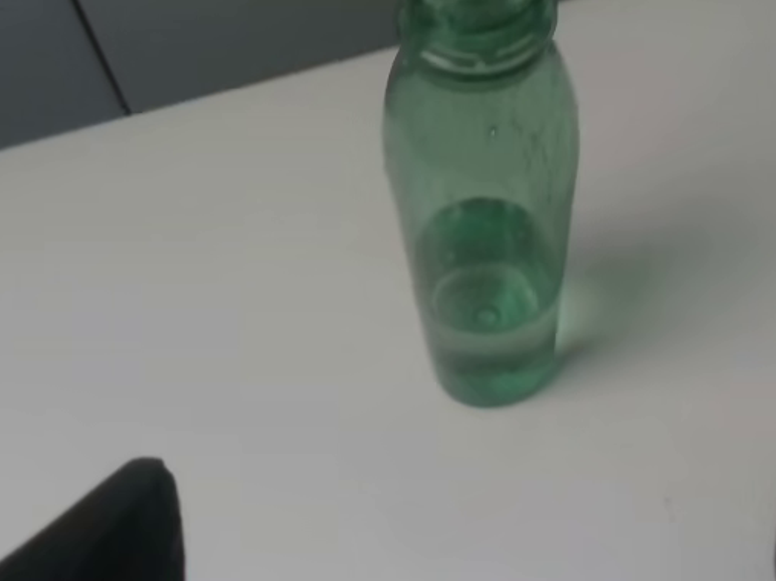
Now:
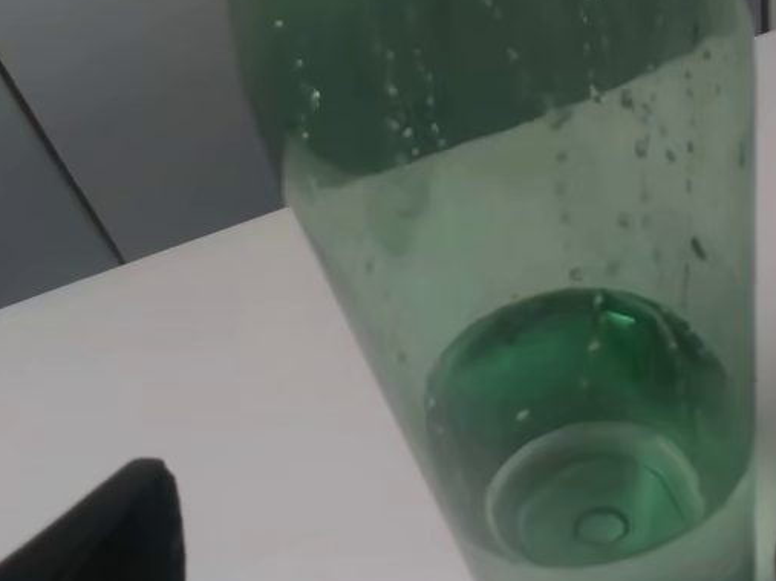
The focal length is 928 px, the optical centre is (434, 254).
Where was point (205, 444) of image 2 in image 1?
[244, 242]
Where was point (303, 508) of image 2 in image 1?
[311, 286]
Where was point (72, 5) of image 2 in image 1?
out of view
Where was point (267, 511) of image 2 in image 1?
[289, 286]
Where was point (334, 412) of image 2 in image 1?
[326, 231]
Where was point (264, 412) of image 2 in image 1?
[280, 226]
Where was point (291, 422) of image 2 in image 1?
[299, 234]
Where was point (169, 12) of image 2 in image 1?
out of view
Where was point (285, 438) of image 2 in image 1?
[296, 244]
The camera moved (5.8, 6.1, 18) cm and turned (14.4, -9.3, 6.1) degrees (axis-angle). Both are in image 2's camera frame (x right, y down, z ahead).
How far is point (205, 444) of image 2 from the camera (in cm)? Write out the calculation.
In image 1: (244, 242)
Lens distortion: small
Corrected for the turn = (244, 242) rotated by (-14.4, 9.3, -6.1) degrees = (407, 490)
Parallax in x = 407 - 205 = 202 px
Pixels from centre = 407 - 434 = -27 px
Depth = (focal length × move right - pixels from centre × move ahead) / parallax = (928 × 5.8 - (-27) × 18) / 202 = (5382.4 - (-486)) / 202 = 5868.4 / 202 = 29.1 cm
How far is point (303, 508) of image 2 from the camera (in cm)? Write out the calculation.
In image 1: (311, 286)
Lens distortion: small
Corrected for the turn = (311, 286) rotated by (-14.4, 9.3, -6.1) degrees = (478, 531)
Parallax in x = 478 - 303 = 175 px
Pixels from centre = 478 - 434 = 44 px
Depth = (focal length × move right - pixels from centre × move ahead) / parallax = (928 × 5.8 - 44 × 18) / 175 = (5382.4 - 792) / 175 = 4590.4 / 175 = 26.2 cm
